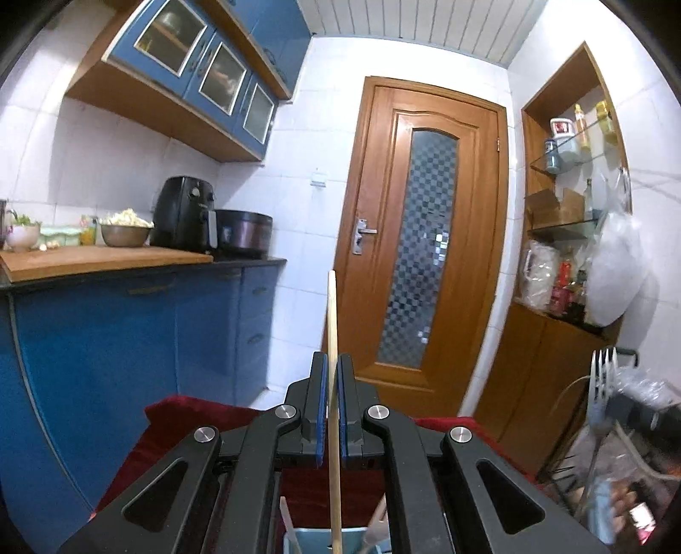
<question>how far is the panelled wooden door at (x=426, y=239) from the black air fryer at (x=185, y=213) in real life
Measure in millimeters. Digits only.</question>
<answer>1093</answer>
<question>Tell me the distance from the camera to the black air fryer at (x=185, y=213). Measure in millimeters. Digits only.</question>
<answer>812</answer>
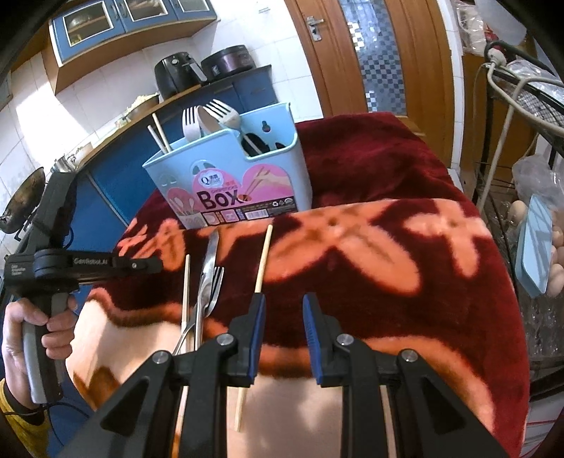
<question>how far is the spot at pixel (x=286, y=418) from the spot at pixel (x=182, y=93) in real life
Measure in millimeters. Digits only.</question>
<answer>1003</answer>
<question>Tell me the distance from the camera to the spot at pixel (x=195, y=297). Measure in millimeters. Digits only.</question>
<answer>194</answer>
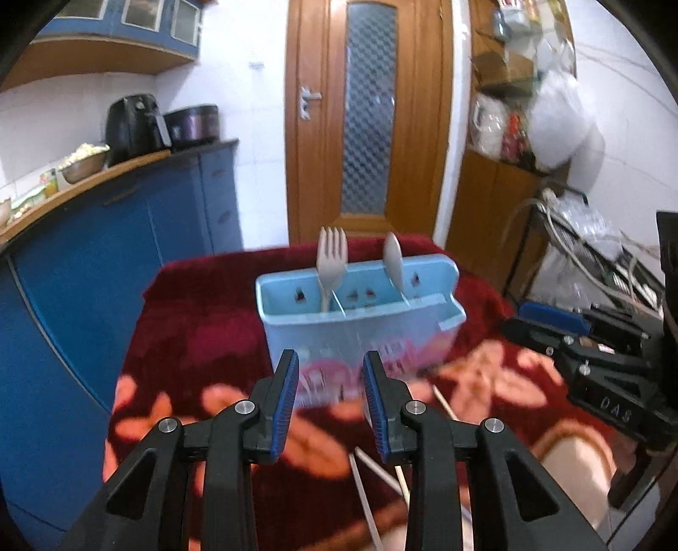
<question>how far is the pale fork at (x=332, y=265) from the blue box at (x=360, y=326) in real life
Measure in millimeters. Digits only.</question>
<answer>62</answer>
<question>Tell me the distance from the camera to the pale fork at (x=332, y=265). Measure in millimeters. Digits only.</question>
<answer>223</answer>
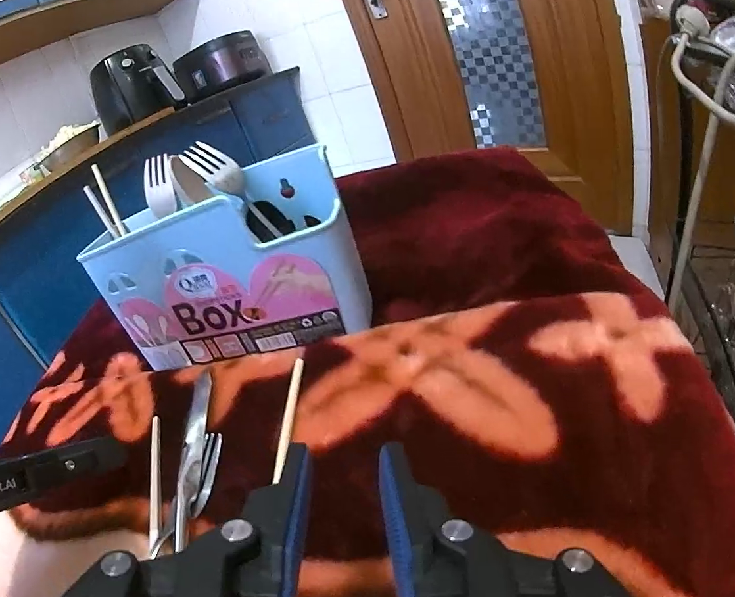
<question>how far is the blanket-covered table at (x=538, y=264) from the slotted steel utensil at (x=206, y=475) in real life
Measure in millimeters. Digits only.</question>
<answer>246</answer>
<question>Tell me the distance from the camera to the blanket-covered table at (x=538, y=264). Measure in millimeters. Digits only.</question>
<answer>261</answer>
